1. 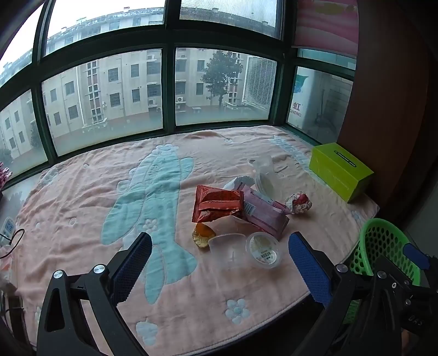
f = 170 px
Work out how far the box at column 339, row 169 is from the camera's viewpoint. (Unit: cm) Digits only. 41.7
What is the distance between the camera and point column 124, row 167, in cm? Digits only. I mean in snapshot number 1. 49.2
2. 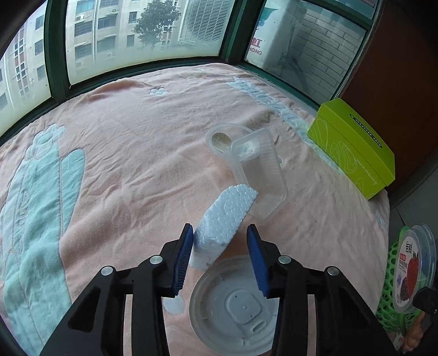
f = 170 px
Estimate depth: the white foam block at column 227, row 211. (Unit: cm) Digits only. 11.8
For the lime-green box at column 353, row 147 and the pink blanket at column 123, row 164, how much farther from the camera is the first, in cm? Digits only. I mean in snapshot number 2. 6.0
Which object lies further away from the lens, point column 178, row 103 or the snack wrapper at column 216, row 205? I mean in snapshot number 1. point column 178, row 103
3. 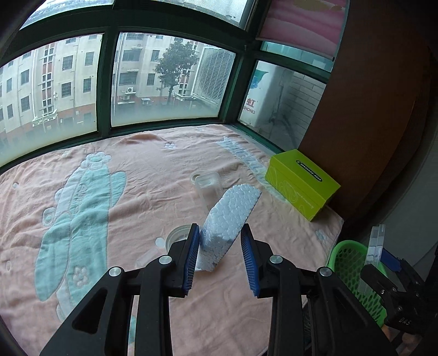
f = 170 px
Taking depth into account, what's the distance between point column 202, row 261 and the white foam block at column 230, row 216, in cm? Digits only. 4.3
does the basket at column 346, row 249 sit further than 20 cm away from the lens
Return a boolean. True
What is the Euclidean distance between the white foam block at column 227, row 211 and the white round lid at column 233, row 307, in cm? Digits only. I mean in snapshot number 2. 8.8
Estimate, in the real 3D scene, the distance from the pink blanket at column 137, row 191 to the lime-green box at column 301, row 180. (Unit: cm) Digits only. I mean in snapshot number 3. 41.6
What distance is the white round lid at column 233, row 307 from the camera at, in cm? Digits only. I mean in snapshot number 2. 12.0
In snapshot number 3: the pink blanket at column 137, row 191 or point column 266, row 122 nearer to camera pink blanket at column 137, row 191
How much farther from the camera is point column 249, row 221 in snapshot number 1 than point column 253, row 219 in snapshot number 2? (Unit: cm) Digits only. 14.3
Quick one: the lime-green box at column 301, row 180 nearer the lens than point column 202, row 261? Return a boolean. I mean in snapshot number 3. False
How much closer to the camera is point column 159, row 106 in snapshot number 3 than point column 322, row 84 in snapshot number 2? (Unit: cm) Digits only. 14.8
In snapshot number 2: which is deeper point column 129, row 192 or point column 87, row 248 point column 129, row 192
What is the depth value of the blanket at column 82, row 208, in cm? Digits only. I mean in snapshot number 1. 33.8
